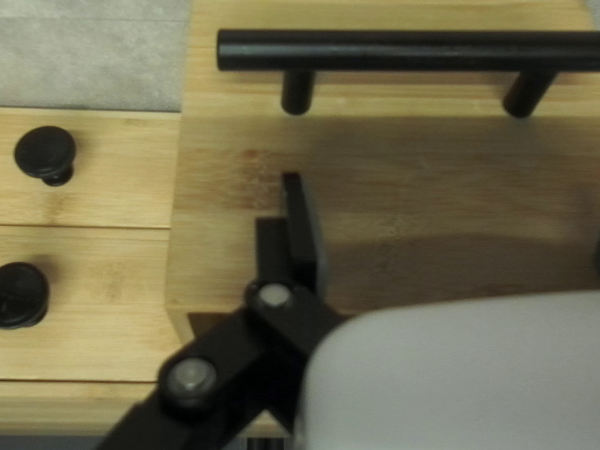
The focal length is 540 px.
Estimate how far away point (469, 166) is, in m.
0.172
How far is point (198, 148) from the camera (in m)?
0.171
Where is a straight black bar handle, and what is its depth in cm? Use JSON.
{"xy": [538, 53], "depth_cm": 15.3}
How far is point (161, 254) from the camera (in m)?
0.274
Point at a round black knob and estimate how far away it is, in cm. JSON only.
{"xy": [47, 144], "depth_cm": 28.0}
